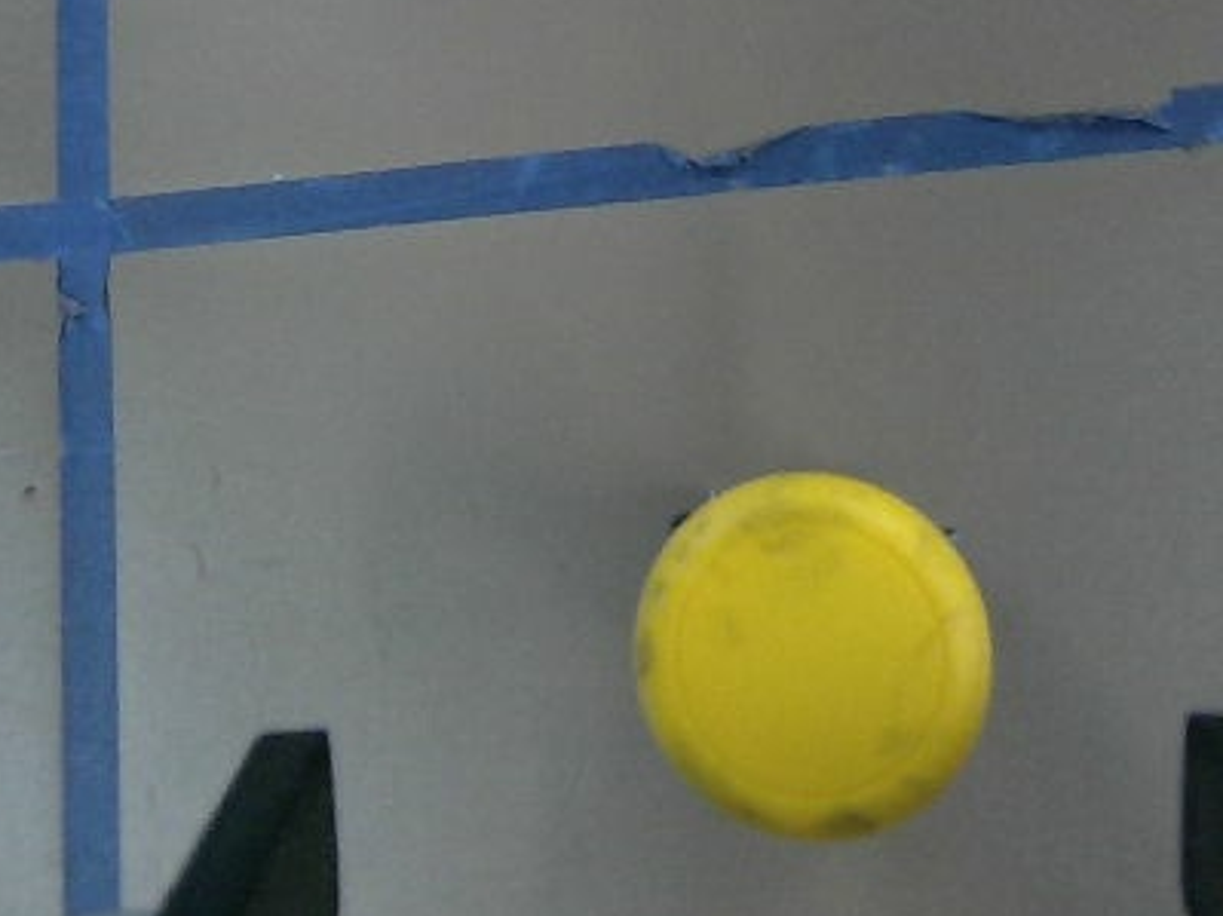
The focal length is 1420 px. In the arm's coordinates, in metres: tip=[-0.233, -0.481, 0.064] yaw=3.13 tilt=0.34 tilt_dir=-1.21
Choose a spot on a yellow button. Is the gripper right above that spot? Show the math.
Yellow button: at (810, 644)
Where the gripper would land: (749, 762)
Offset right in the image ≈ 0.008 m
Offset up in the image ≈ 0.013 m
Image right, in the arm's axes = (cos(yaw), sin(yaw)) = (cos(3.13), sin(3.13)) = (-1.000, 0.012)
Image up, in the arm's axes = (-sin(yaw), cos(yaw)) = (-0.012, -1.000)
Move = offset right · image right + offset up · image up = 0.008 · (-1.000, 0.012) + 0.013 · (-0.012, -1.000) = (-0.008, -0.013) m
Target = tip + move = (-0.233, -0.481) + (-0.008, -0.013) = (-0.241, -0.494) m
Length of the move = √((-0.008)² + (-0.013)²) = 0.015 m
Lined up (within 0.02 m)? 0.015 < 0.02, so yes
